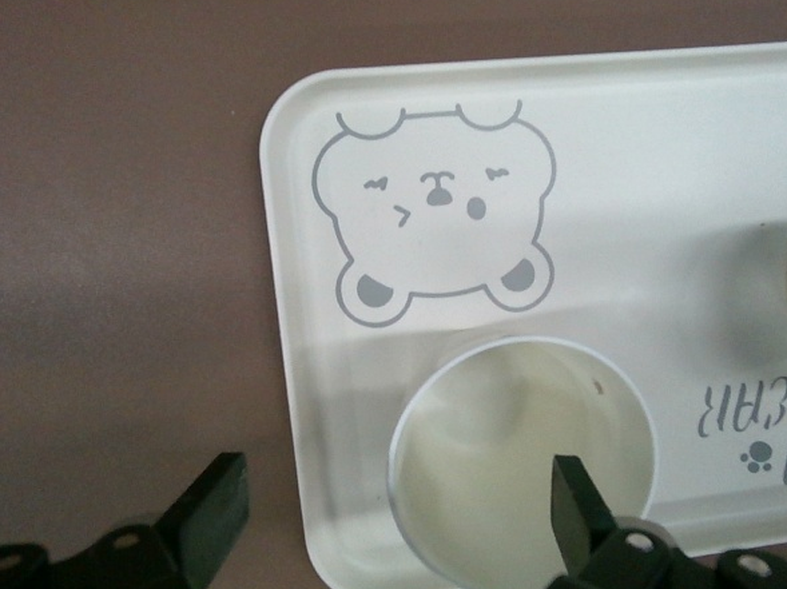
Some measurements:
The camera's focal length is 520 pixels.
In the pointing direction, the distance still to close between the jaws and the cup seen at 521,401 is 0.06 meters.
The forward offset of the tray seen at 624,201 from the gripper's fingertips along the gripper's pointing direction is 0.07 meters.
For the fingers to line up with the cup seen at 521,401, the hand should shift 0.05 meters right.
The alignment correction needed for the tray seen at 624,201 in the gripper's own frame is 0.09 meters right and 0.09 meters up.
